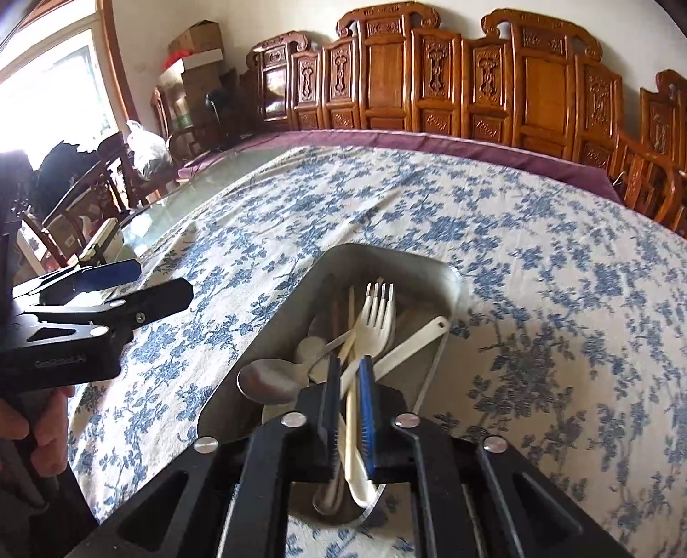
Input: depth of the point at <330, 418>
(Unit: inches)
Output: 3.2
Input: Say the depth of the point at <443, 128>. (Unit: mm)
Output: 1056
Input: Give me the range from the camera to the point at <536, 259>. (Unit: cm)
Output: 28.5
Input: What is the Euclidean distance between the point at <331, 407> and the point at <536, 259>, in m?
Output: 0.317
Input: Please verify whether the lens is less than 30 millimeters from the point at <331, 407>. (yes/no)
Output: No
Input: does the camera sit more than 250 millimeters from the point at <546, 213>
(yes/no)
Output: Yes
